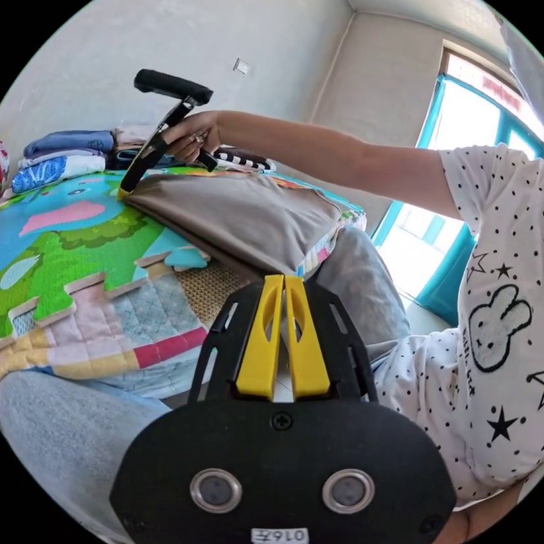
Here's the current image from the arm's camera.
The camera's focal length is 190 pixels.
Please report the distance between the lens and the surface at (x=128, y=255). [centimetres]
approximately 18.2cm
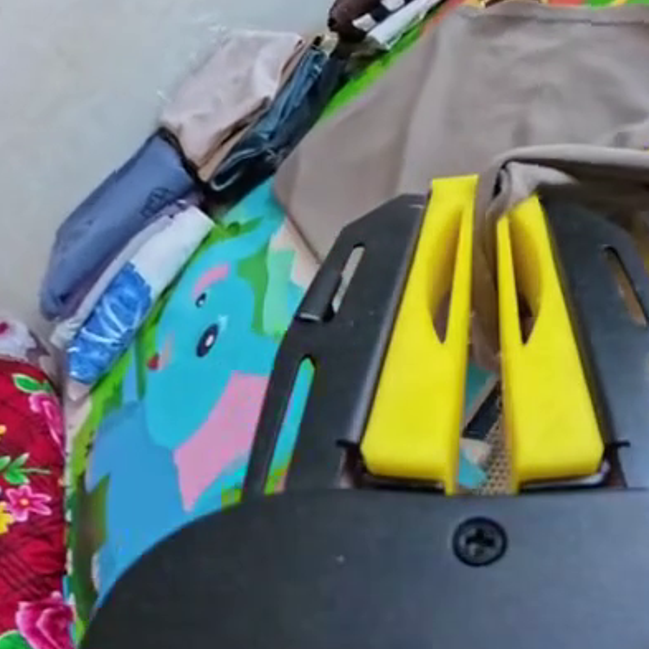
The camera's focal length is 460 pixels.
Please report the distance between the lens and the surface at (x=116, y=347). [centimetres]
approximately 86.8cm
